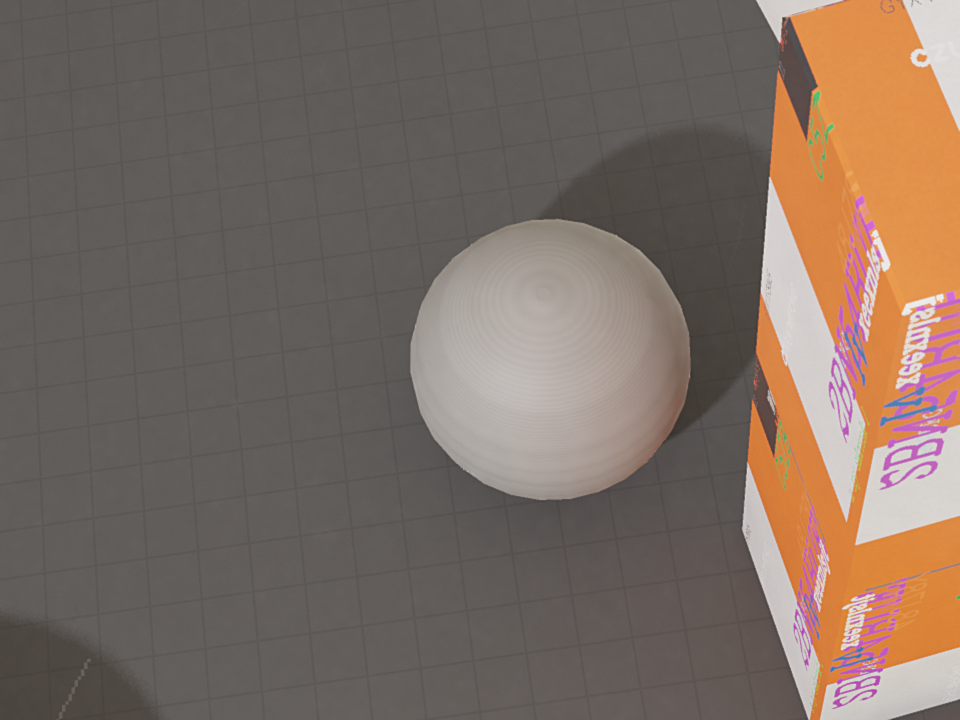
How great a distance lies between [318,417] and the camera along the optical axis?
0.488m

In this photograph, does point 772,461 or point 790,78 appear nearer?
point 790,78

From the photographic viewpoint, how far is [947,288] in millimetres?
282

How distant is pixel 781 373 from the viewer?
1.230ft

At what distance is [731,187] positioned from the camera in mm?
505

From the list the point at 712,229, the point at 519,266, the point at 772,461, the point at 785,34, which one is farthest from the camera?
the point at 712,229

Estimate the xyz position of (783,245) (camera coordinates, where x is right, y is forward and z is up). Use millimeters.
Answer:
(46, 344, 17)

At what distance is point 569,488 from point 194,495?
86 millimetres

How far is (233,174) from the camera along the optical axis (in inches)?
20.34

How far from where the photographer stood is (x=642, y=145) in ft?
1.679

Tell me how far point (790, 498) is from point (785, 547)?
0.023m

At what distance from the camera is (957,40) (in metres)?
0.298

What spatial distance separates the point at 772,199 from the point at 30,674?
20.6 cm

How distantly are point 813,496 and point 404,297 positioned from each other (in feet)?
0.482

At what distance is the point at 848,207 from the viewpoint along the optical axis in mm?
294

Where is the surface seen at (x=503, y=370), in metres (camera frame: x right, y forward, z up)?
(0.004, 0.432, -0.002)
